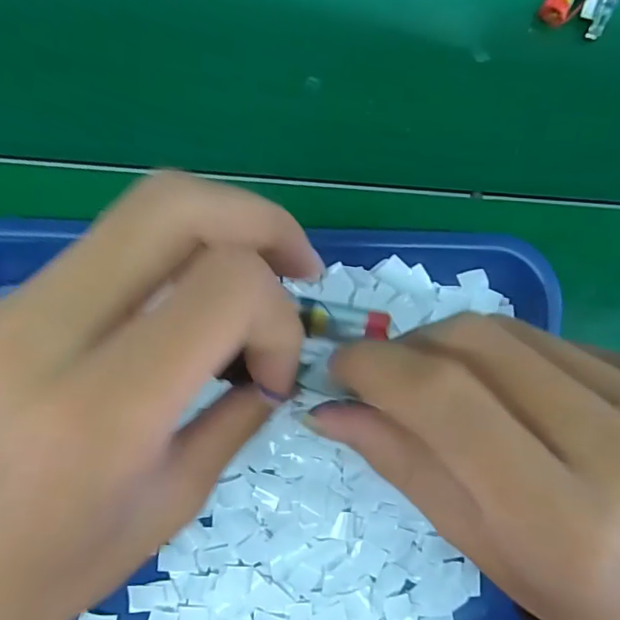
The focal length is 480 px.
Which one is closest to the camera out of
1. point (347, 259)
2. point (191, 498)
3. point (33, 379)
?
point (33, 379)

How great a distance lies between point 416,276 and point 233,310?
0.564 ft

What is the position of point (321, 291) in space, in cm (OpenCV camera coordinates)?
(0.7, -1.0, 25.9)

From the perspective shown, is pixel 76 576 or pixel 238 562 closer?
pixel 76 576

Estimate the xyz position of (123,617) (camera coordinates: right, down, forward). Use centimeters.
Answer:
(-10.1, 16.9, 27.1)

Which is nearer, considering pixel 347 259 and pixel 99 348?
pixel 99 348

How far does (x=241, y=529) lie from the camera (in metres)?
0.27

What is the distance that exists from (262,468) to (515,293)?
0.562 ft

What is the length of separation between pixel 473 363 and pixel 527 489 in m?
0.03

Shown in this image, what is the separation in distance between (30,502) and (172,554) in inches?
7.98

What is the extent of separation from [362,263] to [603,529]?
0.18 metres

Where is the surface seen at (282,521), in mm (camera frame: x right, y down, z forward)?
(-14, 117, 264)

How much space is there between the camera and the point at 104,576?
12.3 cm

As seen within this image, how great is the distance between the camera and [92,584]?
12.0cm

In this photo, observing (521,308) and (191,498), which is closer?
(191,498)

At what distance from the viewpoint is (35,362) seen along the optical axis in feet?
0.30

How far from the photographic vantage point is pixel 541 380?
0.11 meters

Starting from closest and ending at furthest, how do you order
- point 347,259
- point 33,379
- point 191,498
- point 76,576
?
point 33,379 → point 76,576 → point 191,498 → point 347,259

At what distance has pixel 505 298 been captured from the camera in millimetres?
267

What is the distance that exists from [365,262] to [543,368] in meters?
0.15

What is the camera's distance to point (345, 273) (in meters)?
0.26

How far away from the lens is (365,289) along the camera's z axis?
0.859ft

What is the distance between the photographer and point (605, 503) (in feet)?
0.32
